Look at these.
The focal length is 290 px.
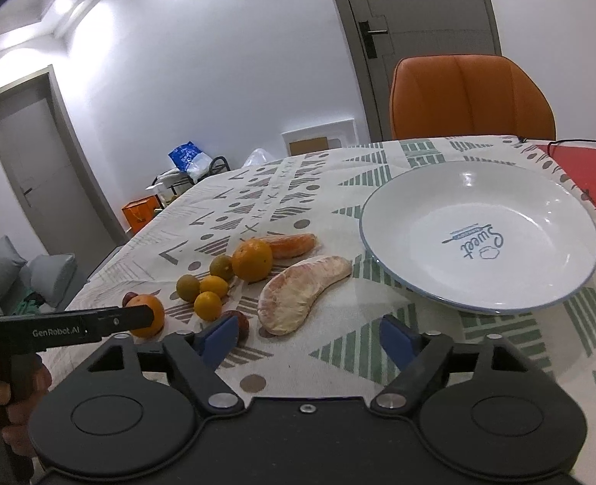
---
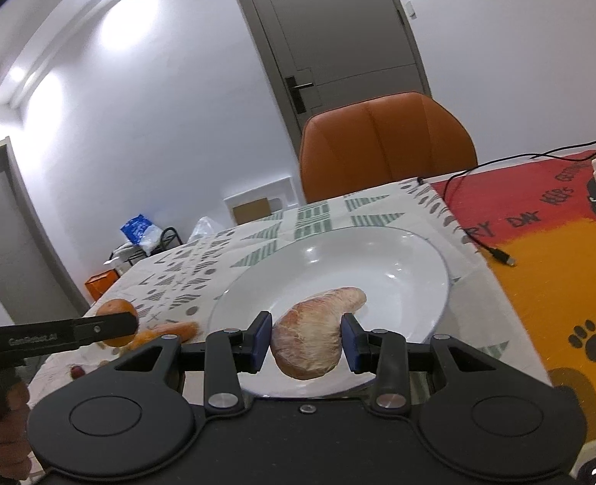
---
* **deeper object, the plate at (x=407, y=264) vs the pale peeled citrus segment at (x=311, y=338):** The plate.
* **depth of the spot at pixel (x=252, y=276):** 30 cm.
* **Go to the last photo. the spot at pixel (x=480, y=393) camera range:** 5 cm.
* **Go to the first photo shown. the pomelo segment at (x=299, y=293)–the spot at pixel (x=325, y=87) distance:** 162 cm.
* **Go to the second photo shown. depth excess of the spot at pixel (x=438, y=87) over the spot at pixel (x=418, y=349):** 119 cm.
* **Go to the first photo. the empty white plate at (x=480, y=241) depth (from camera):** 21 cm.
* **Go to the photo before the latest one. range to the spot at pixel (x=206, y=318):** 23 cm.
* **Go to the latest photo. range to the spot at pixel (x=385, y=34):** 128 cm.
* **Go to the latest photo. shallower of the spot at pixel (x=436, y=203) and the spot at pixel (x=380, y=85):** The spot at pixel (x=436, y=203).
